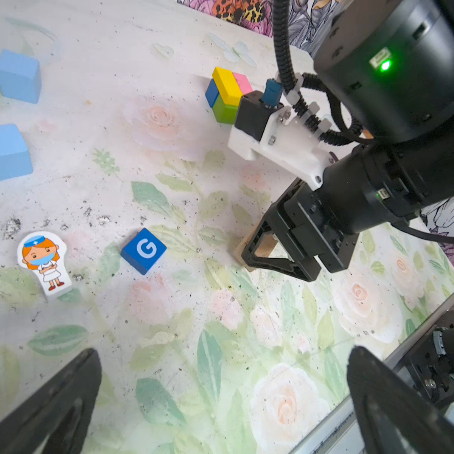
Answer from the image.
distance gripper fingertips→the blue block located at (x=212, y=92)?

It's 16 in.

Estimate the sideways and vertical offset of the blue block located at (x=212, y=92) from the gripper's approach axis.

Shift 1 in to the left and 3 in up.

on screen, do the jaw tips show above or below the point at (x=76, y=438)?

In the frame, the jaw tips are above the point at (x=76, y=438).

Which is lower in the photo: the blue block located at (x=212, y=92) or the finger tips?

In the photo, the finger tips appear lower than the blue block located at (x=212, y=92).

